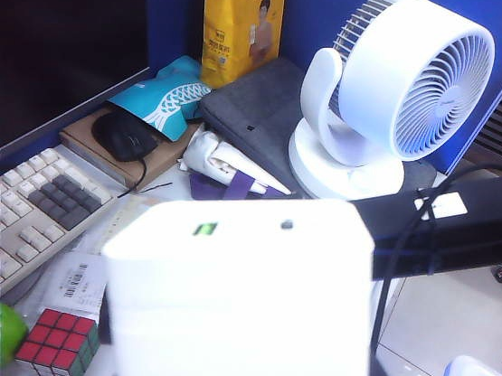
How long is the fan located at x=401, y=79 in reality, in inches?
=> 12.7 inches.
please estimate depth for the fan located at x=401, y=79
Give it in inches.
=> 18.8 inches.
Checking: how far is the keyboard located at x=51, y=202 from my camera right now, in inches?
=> 22.6 inches.
